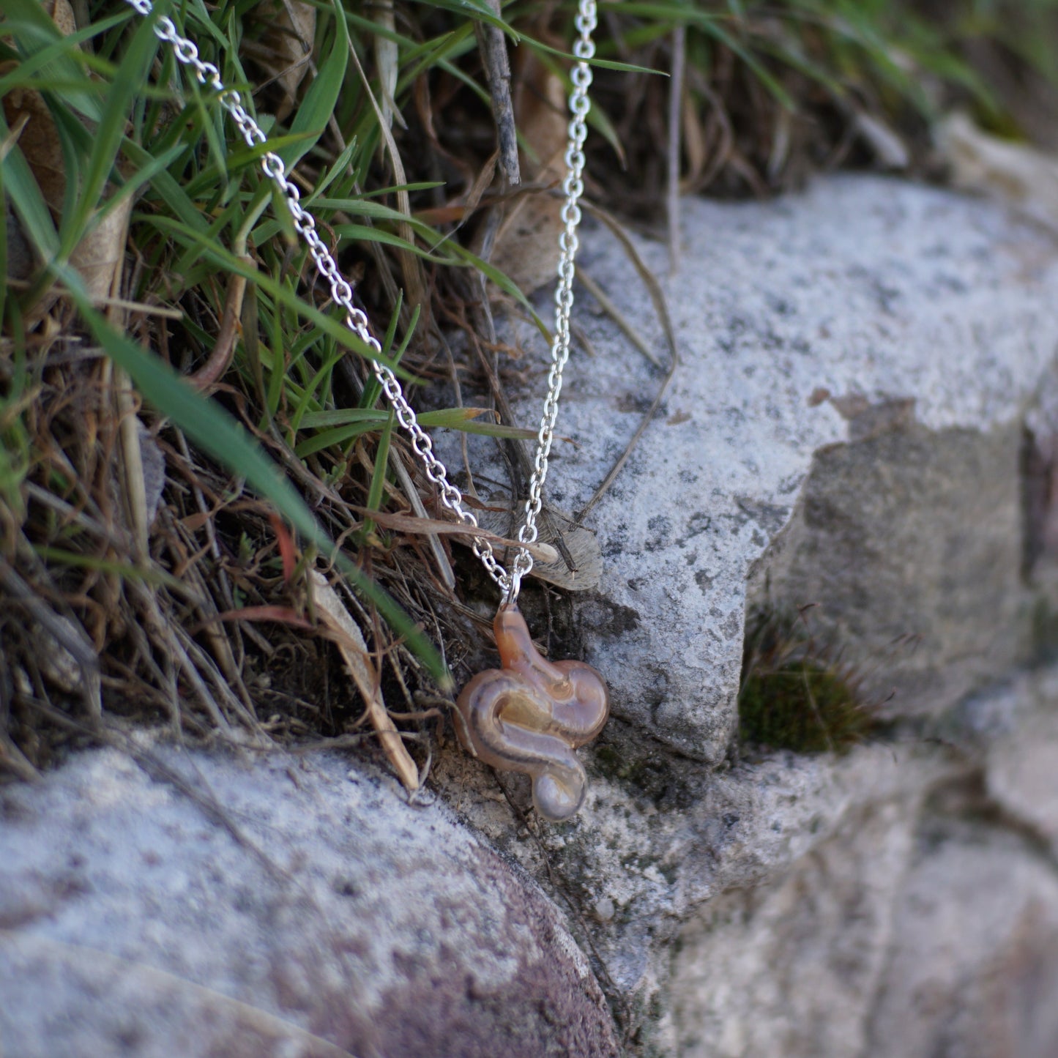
The length of the pendant loop @ (534,717) is about 32 millimeters.
The length of the dead leaf @ (363,675) is about 36 millimeters.
Measured across, the pendant loop @ (534,717) comes to 23 millimeters.
The pendant loop @ (534,717) appears at a camera distance of 206 millimeters.
